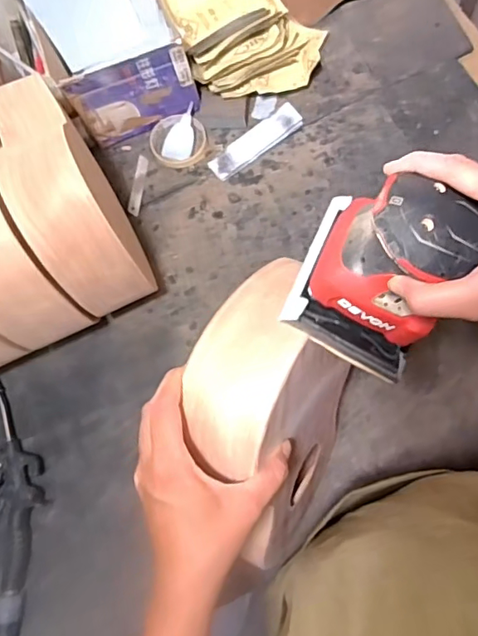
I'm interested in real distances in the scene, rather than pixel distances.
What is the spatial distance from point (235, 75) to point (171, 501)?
0.617 metres

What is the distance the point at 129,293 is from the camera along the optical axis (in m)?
0.623

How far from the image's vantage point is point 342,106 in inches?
30.22

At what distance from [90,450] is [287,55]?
61.5 centimetres

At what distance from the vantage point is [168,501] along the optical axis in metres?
0.371

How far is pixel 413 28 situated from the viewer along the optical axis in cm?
78.6

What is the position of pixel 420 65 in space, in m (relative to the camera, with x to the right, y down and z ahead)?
(0.283, -0.393, 0.755)

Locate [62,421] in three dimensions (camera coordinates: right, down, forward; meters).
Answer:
(-0.212, 0.126, 0.694)

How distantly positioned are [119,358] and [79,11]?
1.570 feet

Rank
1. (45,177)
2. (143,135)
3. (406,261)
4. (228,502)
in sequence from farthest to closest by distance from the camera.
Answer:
(143,135) > (45,177) > (228,502) > (406,261)

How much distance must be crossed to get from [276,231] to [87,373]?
312 mm

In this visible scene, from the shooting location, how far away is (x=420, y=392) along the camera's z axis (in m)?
0.658

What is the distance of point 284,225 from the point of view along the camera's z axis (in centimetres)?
72.7

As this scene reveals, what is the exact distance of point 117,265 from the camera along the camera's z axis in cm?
57.5

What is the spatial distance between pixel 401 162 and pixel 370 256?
0.213 feet

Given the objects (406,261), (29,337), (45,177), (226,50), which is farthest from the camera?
(226,50)

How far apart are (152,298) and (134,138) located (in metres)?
0.252

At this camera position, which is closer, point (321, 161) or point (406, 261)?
point (406, 261)

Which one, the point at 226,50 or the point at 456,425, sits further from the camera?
the point at 226,50

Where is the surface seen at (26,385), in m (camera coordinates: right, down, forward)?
(-0.265, 0.084, 0.721)

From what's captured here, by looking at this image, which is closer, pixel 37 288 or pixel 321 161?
pixel 37 288

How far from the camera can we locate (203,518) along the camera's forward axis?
1.210ft

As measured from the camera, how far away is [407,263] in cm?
30.6
